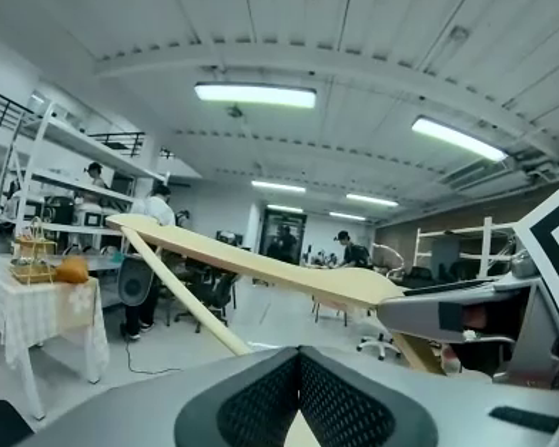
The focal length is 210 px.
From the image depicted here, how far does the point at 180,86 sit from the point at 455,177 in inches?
168.92

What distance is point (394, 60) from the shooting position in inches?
60.63

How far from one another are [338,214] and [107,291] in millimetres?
4727

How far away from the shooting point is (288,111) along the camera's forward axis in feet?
9.015

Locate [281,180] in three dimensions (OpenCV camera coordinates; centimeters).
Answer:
(4.3, -103.0, 508.7)

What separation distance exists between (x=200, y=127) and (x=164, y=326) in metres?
3.114

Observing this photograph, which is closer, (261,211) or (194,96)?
(194,96)

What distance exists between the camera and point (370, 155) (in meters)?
3.481

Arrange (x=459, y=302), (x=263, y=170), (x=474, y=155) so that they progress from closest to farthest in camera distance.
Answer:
(x=459, y=302) < (x=474, y=155) < (x=263, y=170)

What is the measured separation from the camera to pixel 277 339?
8.085ft

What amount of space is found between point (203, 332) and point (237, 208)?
11.040ft

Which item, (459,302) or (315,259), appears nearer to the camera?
(459,302)

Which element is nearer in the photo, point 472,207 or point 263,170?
point 472,207

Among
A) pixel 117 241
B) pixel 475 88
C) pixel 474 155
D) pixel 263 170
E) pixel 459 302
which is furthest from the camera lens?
pixel 263 170

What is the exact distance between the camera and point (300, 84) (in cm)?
218.7

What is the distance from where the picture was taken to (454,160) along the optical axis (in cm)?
279.0

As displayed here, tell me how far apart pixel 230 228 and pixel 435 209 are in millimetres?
4910

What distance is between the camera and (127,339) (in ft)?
5.716

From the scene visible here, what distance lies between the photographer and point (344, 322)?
335.6 cm

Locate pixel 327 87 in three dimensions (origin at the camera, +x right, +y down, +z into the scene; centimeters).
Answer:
(49.7, -150.6, 214.7)

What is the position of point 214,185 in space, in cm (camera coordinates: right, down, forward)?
(-161.1, -94.4, 530.3)

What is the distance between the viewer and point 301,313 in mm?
3628

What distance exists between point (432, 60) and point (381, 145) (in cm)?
172.5
